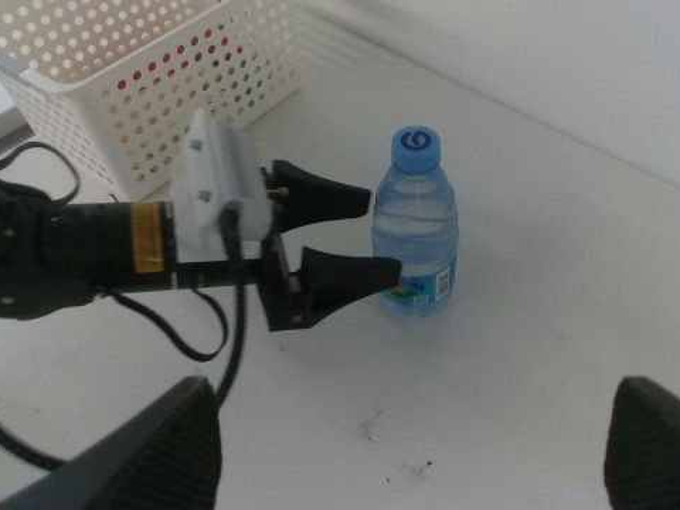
<question>Suppose the photo is turned upside down. Does the bottle at pixel 415,227 end up nearer the bottom than the dustbin?</question>
<answer>no</answer>
<question>Which side of the dustbin, left or right in the image, would need padding to protect it from a sideways knock against the bottle at pixel 415,227?</question>
<answer>right</answer>
<question>If the items were numbered upward starting from the bottom of the picture, which of the bottle at pixel 415,227 or the dustbin gets the larger number?</question>
<answer>the dustbin</answer>
<question>If a laser pointer held at the dustbin put its dot on the bottle at pixel 415,227, in which direction across the image was it shining, left or right?</question>
<answer>right</answer>
